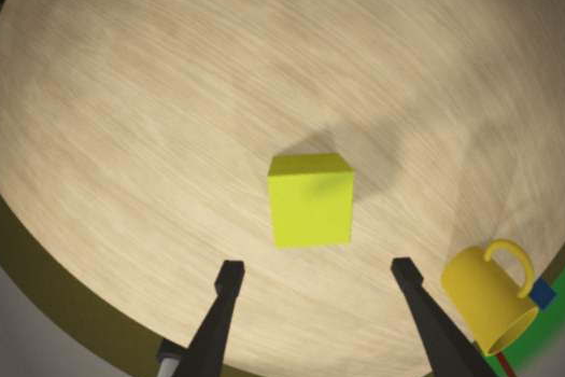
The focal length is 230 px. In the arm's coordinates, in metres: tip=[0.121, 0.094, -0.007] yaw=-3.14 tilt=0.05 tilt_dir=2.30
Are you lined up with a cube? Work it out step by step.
Cube: pixel (311, 199)
Where the gripper would land: (312, 222)
Error right in the image ≈ 0.000 m
Error up in the image ≈ 0.015 m
Image right, in the arm's axes = (cos(yaw), sin(yaw)) = (cos(-3.14), sin(-3.14)) = (-1.000, -0.002)
Image up, in the arm's axes = (-sin(yaw), cos(yaw)) = (0.002, -1.000)
Move = error right × image right + error up × image up = 0.000 × (-1.000, -0.002) + 0.015 × (0.002, -1.000) = (0.000, -0.015) m
Goal = tip + move = (0.121, 0.094) + (0.000, -0.015) = (0.121, 0.079) m
Distance to move = √(0.000² + (-0.015)²) = 0.015 m
Lined up (within 0.02 m)? 0.015 < 0.02, so yes
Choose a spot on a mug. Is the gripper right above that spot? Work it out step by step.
Mug: pixel (490, 294)
Where the gripper would land: (312, 222)
Error right in the image ≈ 0.175 m
Error up in the image ≈ -0.077 m
Image right, in the arm's axes = (cos(yaw), sin(yaw)) = (cos(-3.14), sin(-3.14)) = (-1.000, -0.002)
Image up, in the arm's axes = (-sin(yaw), cos(yaw)) = (0.002, -1.000)
Move = error right × image right + error up × image up = 0.175 × (-1.000, -0.002) + (-0.077) × (0.002, -1.000) = (-0.175, 0.077) m
Goal = tip + move = (0.121, 0.094) + (-0.175, 0.077) = (-0.054, 0.171) m
Distance to move = √((-0.175)² + 0.077²) = 0.191 m
Lined up (within 0.02 m)? 0.191 ≥ 0.02, so no
